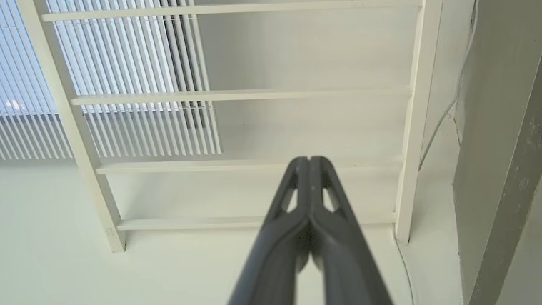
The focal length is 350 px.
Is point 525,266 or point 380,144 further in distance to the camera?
point 380,144

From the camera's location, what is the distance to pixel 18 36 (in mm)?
1011

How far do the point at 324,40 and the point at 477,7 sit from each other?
39.2 cm

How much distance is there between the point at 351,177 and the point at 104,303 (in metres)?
0.808

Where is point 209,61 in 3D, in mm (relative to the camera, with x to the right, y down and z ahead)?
(-179, -266, 1035)

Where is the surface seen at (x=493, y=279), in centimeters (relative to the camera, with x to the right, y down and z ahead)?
(57.1, 32.8, 85.8)

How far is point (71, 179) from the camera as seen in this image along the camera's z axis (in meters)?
1.193

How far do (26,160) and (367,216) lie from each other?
1.147 meters

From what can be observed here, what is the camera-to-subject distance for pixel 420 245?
0.990 m

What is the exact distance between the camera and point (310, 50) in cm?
99.1

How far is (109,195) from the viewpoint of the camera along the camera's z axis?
1.019 metres

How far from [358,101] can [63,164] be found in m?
0.989

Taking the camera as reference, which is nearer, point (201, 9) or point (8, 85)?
point (201, 9)

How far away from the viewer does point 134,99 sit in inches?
33.82

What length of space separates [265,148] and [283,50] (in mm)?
318

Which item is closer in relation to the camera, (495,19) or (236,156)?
(495,19)

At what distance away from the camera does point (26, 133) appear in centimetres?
118.9

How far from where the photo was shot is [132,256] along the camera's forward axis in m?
1.087

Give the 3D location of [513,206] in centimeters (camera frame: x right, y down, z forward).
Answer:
(53.8, 12.2, 73.7)

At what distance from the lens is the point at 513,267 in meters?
0.813

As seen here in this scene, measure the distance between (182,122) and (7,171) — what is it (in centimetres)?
68.7
